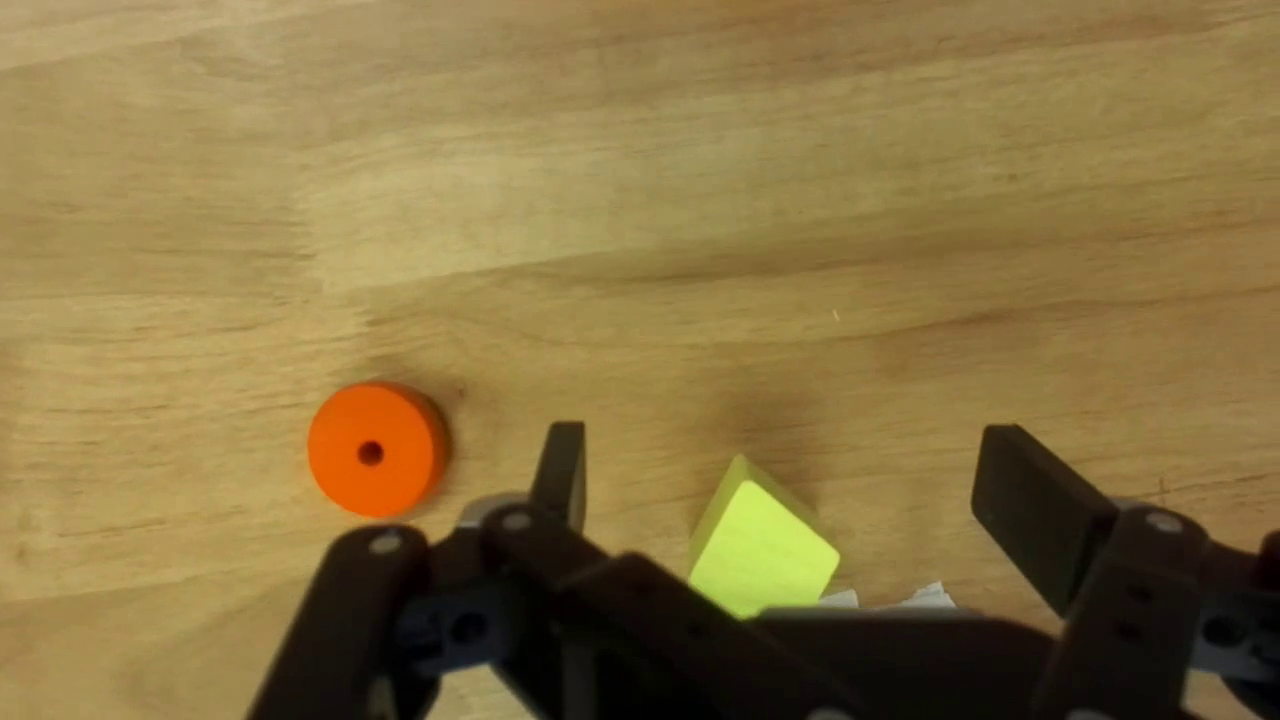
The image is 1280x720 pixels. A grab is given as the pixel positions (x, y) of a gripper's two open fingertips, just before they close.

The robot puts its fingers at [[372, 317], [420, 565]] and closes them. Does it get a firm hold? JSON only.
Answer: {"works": true}

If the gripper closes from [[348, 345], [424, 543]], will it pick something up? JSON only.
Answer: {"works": true}

